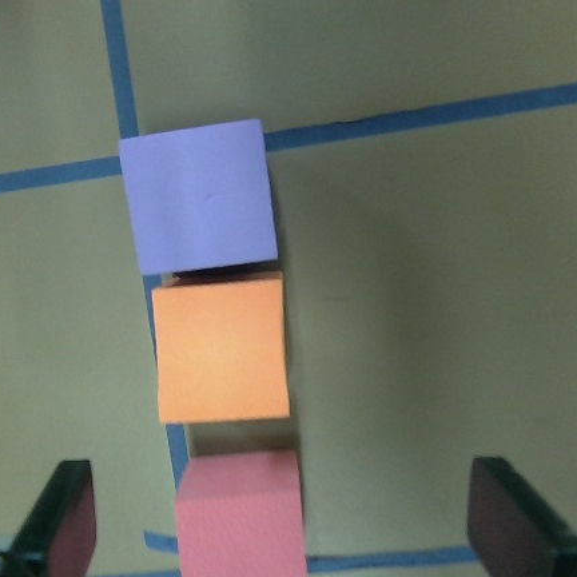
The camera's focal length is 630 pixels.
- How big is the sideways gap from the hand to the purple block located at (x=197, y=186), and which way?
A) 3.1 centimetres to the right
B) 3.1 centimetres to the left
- B
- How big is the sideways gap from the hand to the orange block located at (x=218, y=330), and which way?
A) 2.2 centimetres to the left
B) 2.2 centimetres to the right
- A
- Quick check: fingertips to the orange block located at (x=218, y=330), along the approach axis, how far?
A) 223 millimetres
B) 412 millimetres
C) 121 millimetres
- C
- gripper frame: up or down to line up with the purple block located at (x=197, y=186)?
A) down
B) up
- B
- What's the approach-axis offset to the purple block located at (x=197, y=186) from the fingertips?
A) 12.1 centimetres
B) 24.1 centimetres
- A
